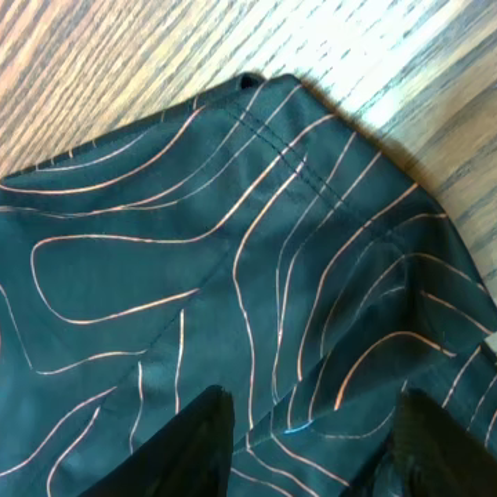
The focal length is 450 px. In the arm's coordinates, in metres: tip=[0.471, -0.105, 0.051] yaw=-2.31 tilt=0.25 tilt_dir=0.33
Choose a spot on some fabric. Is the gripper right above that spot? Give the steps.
Fabric: pixel (220, 250)
Where the gripper would land: (347, 309)
Offset right in the image: about -0.043 m
Offset up in the image: about 0.015 m
Image right, in the arm's axes = (cos(yaw), sin(yaw)) = (cos(-2.31), sin(-2.31)) = (-0.674, -0.739)
Image up, in the arm's axes = (-sin(yaw), cos(yaw)) = (0.739, -0.674)
Move = offset right * image right + offset up * image up = -0.043 * (-0.674, -0.739) + 0.015 * (0.739, -0.674) = (0.040, 0.022) m
Goal = tip + move = (0.471, -0.105) + (0.040, 0.022) = (0.511, -0.083) m
Distance to move = sqrt(0.040^2 + 0.022^2) = 0.046 m
Lined up (within 0.02 m)? 0.046 >= 0.02, so no
